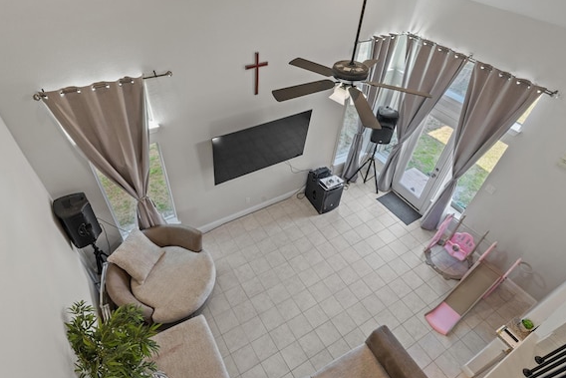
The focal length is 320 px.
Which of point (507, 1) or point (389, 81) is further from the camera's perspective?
point (389, 81)

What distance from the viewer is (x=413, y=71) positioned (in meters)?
4.66

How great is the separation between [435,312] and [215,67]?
4.06 m

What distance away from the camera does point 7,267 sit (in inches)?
65.8

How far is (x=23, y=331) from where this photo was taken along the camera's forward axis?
160 cm

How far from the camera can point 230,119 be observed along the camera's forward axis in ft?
13.0

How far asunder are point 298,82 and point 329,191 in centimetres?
178

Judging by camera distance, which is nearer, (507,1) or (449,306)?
(507,1)

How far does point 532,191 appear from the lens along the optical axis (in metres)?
3.94

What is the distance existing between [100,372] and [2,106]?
7.52 feet

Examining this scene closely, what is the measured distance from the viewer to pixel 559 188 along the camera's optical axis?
12.1ft

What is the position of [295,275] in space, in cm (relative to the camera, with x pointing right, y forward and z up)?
(17, 449, -123)

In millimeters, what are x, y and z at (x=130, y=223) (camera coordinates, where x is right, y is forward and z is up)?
(-2077, 4260, -475)

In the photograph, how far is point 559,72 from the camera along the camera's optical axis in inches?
133

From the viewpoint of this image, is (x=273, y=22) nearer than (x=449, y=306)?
Yes

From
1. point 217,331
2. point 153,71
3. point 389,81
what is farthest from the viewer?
point 389,81

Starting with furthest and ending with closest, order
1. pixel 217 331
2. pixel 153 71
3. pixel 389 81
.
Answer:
pixel 389 81 → pixel 217 331 → pixel 153 71

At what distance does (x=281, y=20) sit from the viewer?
3.57m

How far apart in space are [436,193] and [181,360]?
4.42m

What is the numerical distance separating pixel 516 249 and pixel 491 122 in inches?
70.1

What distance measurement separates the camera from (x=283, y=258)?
15.4 ft

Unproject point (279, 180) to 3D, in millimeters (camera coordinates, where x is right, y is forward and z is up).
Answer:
(-62, 5230, 144)

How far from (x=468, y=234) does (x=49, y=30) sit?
5.54 metres
